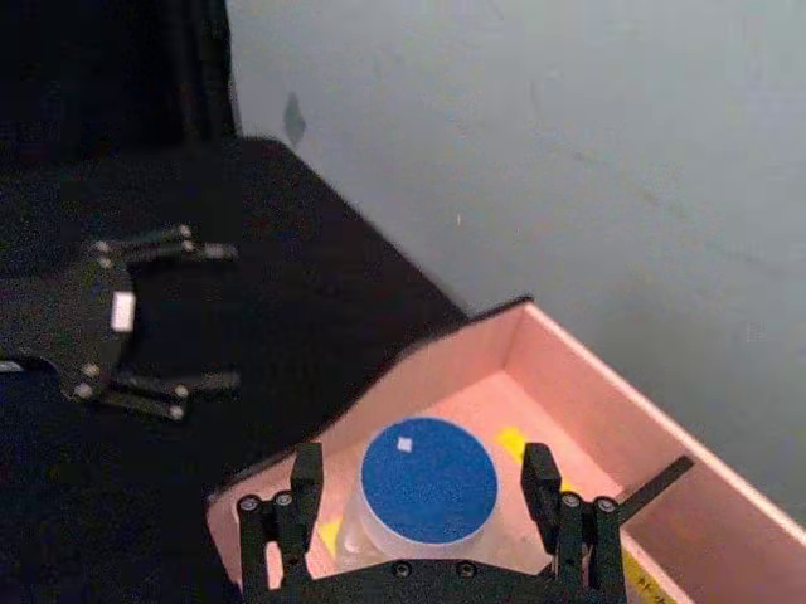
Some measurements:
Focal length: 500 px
Edge to edge, how wide is the blue lid? Reply in plain English. In reality, the blue lid is 51 mm wide.
Checking: how far is the blue lid from my camera right now? Reply in plain English. The photo places the blue lid at a depth of 185 mm.
